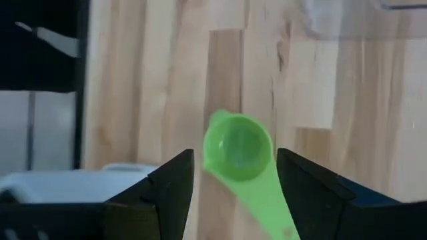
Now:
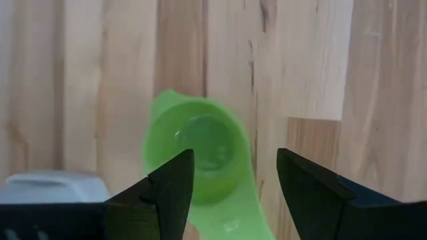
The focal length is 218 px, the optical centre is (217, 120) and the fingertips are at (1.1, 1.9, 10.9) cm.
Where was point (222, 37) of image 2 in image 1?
[252, 74]
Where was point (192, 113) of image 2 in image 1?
[233, 123]
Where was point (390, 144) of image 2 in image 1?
[363, 145]
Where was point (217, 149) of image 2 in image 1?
[249, 148]
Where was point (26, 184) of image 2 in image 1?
[115, 170]
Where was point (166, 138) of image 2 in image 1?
[216, 139]
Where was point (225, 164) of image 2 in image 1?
[255, 157]
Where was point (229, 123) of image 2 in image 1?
[259, 132]
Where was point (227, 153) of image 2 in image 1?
[256, 150]
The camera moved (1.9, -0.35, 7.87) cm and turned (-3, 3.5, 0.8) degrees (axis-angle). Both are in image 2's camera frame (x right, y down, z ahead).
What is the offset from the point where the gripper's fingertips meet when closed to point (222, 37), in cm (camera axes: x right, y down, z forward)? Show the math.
Same point in image 1: (252, 74)
Lens distortion: small
Without the rotation = (252, 74) rotated by (3, -3.5, -0.8) degrees = (238, 62)
Shift in y = 62 - 37 = 25 px
Pixels from centre = 62 - 120 = -58 px
Depth = (focal length * move down - pixels from centre * move ahead) / shift = (218 * (-0.35) - (-58) * 7.87) / 25 = (-76.3 - (-456.46)) / 25 = 380.16 / 25 = 15.2 cm
Right of the camera = (x - centre x) * depth / focal length = (222 - 217) * 15.2 / 218 = 0.3 cm
Down from the camera = (y - centre y) * depth / focal length = (37 - 120) * 15.2 / 218 = -5.8 cm
Offset = (right, down, depth) - fingertips = (0.3, -5.8, 15.2) - (1.1, 1.9, 10.9) = (-0.8, -7.7, 4.3) cm
Would the fingertips close on that exact spot? no
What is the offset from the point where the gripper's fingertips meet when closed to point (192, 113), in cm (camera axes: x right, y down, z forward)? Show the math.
Same point in image 1: (233, 123)
Lens distortion: small
Without the rotation = (233, 123) rotated by (3, -3.5, -0.8) degrees = (220, 111)
Shift in x = 220 - 192 = 28 px
Pixels from centre = 220 - 217 = 3 px
Depth = (focal length * move right - pixels from centre * move ahead) / shift = (218 * 1.9 - 3 * 7.87) / 28 = (414.2 - 23.61) / 28 = 390.59 / 28 = 13.9 cm
Right of the camera = (x - centre x) * depth / focal length = (192 - 217) * 13.9 / 218 = -1.6 cm
Down from the camera = (y - centre y) * depth / focal length = (113 - 120) * 13.9 / 218 = -0.4 cm
Offset = (right, down, depth) - fingertips = (-1.6, -0.4, 13.9) - (1.1, 1.9, 10.9) = (-2.7, -2.3, 3.0) cm
Would the fingertips close on that exact spot? no
